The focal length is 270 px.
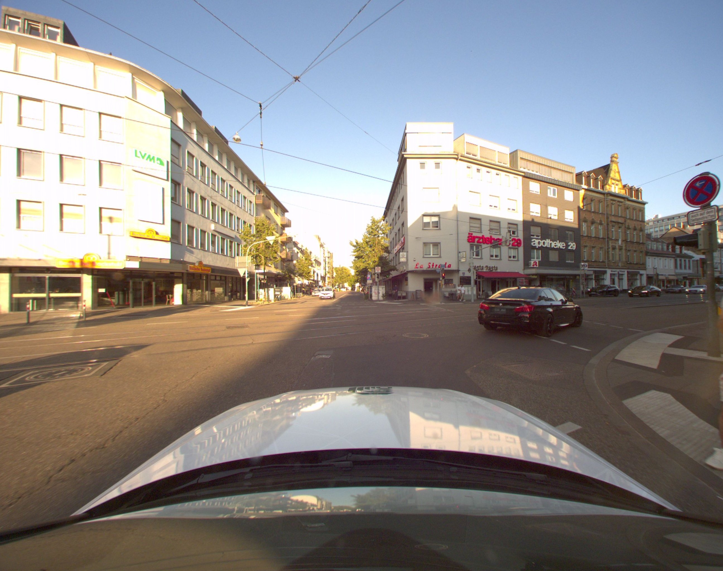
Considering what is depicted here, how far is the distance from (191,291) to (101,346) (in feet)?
88.8

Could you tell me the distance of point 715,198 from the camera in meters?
5.45

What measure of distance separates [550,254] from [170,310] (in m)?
43.5

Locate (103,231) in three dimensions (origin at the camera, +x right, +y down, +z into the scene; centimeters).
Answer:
(-1727, -340, 1779)

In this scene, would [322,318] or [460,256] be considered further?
[460,256]

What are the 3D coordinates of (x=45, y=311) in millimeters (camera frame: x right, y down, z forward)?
(-19627, 1665, 16530)

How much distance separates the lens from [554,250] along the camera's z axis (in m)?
37.8

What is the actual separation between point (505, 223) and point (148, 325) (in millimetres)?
35765

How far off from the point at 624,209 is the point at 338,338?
60530 millimetres

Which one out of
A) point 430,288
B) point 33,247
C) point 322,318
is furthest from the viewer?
point 430,288

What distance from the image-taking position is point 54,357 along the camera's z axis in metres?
5.94

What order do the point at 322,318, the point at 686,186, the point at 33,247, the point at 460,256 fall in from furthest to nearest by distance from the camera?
the point at 460,256 > the point at 33,247 > the point at 322,318 > the point at 686,186

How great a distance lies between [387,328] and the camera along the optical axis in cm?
967

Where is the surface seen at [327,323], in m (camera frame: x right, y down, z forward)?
(-1.58, 1.59, 10.92)

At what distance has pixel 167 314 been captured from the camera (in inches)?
652

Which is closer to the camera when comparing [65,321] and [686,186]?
[686,186]

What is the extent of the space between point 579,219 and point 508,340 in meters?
44.7

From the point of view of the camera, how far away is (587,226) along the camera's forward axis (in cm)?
4180

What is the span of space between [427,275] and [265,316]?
1994 cm

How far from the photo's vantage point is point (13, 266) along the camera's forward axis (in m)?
14.7

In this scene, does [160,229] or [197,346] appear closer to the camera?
[197,346]

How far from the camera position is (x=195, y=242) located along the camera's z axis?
2344 centimetres

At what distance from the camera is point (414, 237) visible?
99.1ft
